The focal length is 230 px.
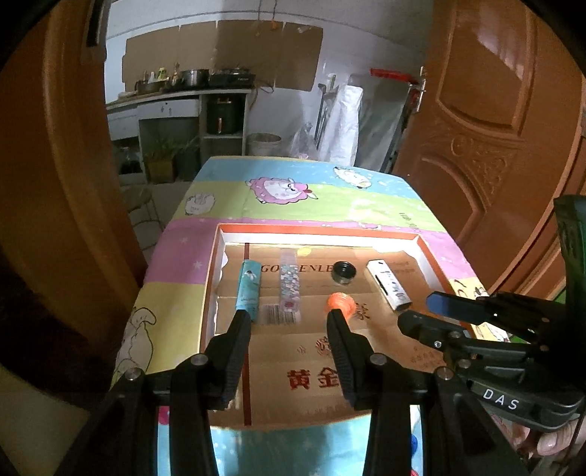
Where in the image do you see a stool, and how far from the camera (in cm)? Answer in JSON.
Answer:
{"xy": [139, 204], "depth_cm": 97.8}

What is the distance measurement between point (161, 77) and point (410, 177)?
204.3 centimetres

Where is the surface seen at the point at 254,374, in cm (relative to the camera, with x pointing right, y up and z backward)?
(-3.4, -11.9, -17.5)

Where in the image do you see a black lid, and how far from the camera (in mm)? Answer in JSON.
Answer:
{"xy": [343, 272], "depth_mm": 269}

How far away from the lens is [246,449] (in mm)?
123

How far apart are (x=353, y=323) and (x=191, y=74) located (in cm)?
177.9

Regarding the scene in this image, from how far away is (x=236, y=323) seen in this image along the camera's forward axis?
101 millimetres

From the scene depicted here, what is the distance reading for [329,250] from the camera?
0.313 m

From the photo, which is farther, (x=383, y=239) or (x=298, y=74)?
(x=298, y=74)

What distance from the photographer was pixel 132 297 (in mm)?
210

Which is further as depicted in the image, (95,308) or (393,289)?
(393,289)

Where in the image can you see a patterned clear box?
(289, 290)

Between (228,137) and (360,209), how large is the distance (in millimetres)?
1439

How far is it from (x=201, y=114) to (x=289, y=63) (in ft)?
2.958

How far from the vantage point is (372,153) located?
4.857ft

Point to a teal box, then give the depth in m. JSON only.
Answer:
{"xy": [249, 284], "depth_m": 0.234}

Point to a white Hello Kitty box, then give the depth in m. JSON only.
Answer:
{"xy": [389, 290], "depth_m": 0.252}

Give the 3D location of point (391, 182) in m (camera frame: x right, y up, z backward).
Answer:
(0.263, 0.152, -0.566)

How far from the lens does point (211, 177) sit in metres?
0.448

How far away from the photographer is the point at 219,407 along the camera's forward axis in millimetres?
61

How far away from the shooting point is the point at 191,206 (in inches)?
14.02

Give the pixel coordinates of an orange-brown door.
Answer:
(492, 117)

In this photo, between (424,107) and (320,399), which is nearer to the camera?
(320,399)
